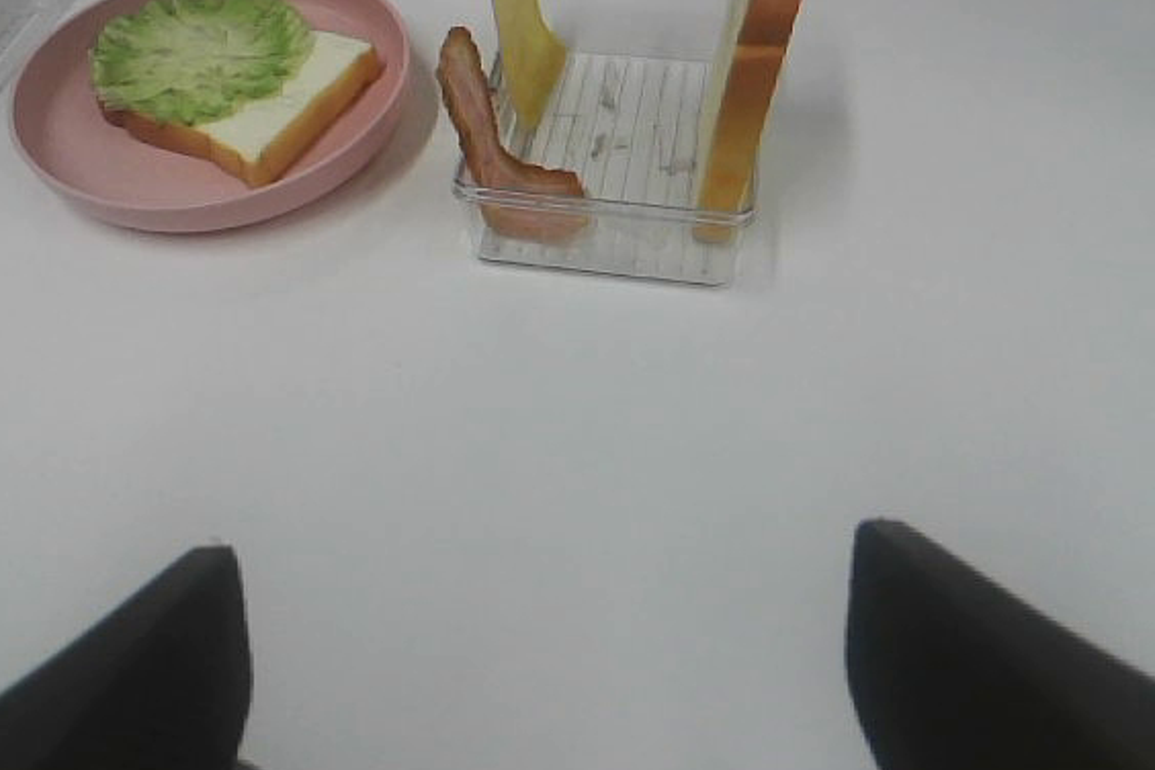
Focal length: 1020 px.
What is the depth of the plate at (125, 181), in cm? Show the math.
True size ≈ 20.0 cm
Opposite edges: (13, 97), (404, 97)
Apparent size = 404 - 13 = 391 px
Distance = focal length × true size / apparent size = 1020 × 20.0 / 391 = 52.2 cm
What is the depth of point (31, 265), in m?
0.490
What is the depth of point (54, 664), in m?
0.090
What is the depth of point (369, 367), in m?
0.444
